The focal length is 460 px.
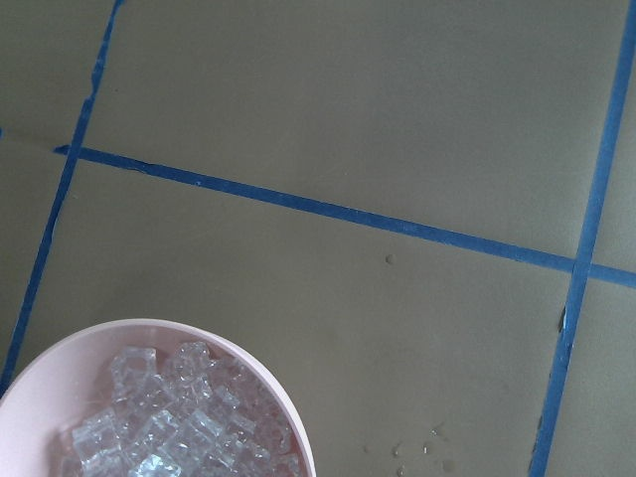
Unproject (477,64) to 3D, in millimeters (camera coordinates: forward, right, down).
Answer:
(347, 119, -131)

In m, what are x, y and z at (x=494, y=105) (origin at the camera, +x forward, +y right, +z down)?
(0.342, 0.130, -0.098)

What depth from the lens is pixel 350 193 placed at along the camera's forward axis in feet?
1.147

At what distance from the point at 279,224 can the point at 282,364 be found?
10.6 cm

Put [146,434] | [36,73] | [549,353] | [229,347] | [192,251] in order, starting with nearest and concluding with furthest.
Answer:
[229,347], [146,434], [549,353], [192,251], [36,73]

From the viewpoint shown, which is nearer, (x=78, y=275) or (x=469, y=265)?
(x=469, y=265)

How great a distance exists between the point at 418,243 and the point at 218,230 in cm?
15.5

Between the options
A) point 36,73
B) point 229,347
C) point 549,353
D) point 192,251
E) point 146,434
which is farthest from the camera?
point 36,73

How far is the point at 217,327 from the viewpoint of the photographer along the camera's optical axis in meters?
0.352

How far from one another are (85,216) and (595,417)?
0.410m

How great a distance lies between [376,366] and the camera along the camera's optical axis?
0.334 metres

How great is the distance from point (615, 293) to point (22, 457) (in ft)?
1.336

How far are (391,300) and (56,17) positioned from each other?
0.374 metres

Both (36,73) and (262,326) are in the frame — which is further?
(36,73)

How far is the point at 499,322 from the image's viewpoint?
32.7 centimetres

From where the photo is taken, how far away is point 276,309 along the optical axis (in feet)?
1.141

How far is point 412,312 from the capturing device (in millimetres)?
335

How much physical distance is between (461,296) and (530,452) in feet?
0.377

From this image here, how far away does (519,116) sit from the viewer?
1.112ft

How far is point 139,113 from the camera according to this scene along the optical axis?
0.379m

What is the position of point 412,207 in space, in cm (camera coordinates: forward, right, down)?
(34.2, 7.0, -2.2)

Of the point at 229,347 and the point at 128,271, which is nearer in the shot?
the point at 229,347

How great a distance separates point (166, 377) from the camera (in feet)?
1.021
